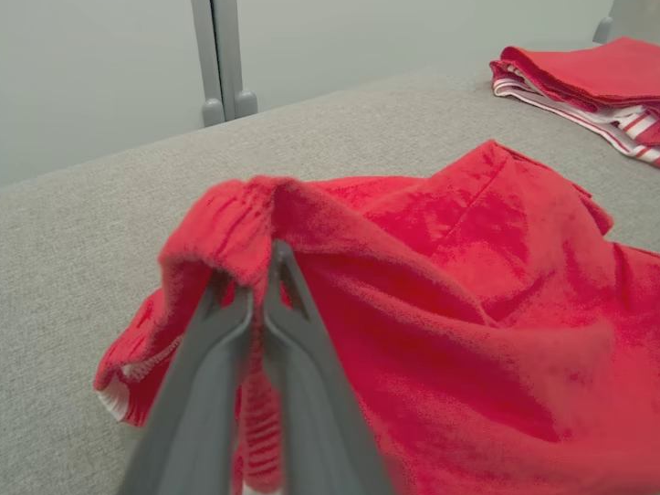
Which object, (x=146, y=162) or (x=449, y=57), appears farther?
(x=449, y=57)

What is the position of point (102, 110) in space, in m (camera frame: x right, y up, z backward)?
(-0.365, 0.224, -0.663)

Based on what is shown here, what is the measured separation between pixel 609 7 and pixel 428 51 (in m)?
0.64

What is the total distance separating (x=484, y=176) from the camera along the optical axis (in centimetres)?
22.2

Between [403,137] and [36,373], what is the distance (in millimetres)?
330

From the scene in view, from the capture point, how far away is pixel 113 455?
188mm

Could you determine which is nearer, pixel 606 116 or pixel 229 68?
pixel 606 116

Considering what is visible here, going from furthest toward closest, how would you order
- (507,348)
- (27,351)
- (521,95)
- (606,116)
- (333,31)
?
(333,31)
(521,95)
(606,116)
(27,351)
(507,348)

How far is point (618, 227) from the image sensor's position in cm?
32.9

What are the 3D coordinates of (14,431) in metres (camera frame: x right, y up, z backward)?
(-0.148, -0.088, -0.188)

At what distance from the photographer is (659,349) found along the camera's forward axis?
220 mm

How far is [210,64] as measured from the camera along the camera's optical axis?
2.407 feet

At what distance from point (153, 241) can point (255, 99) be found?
1.952 ft

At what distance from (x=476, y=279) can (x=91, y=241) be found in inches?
9.39

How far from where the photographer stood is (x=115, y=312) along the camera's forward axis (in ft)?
0.79

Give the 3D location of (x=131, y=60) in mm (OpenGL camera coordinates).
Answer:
(-309, 297, -650)

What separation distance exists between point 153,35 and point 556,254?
0.66 meters

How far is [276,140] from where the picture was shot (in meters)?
0.40

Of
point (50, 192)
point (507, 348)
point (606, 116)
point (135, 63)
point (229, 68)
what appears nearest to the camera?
point (507, 348)

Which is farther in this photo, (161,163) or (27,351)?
(161,163)

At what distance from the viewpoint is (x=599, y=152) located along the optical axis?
1.316 feet

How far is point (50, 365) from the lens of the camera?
21.4 cm

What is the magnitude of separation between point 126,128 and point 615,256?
695 millimetres
